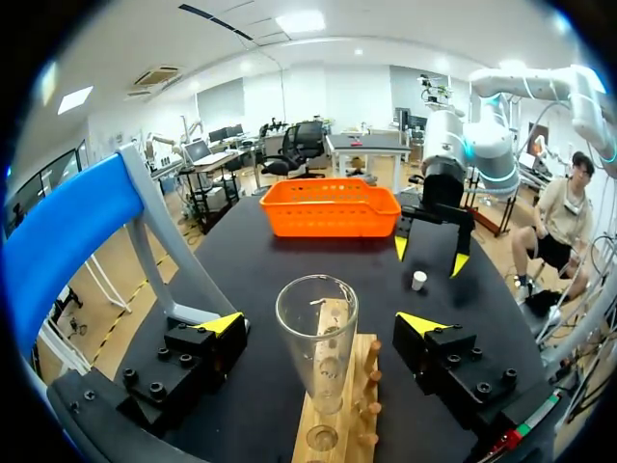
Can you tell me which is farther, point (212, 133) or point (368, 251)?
point (212, 133)

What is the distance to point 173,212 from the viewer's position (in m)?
2.691

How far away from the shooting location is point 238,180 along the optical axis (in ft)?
9.141

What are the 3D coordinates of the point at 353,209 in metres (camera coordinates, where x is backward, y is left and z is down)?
(-0.391, -0.068, -0.061)

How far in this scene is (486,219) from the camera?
1.766 m

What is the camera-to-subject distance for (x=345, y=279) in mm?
341

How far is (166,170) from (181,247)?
3.075 meters

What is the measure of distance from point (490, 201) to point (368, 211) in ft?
11.370

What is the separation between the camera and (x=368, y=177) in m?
2.207

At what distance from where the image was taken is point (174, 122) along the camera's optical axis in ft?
12.244

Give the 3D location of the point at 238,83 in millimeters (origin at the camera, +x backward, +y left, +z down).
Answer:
(-3910, 2110, -4177)

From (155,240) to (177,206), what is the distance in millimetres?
1058

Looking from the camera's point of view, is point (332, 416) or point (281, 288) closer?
point (332, 416)

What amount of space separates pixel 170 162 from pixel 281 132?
2249 mm

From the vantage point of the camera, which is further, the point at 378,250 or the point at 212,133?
the point at 212,133

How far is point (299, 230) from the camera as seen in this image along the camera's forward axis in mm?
440

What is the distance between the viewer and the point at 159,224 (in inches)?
6.11
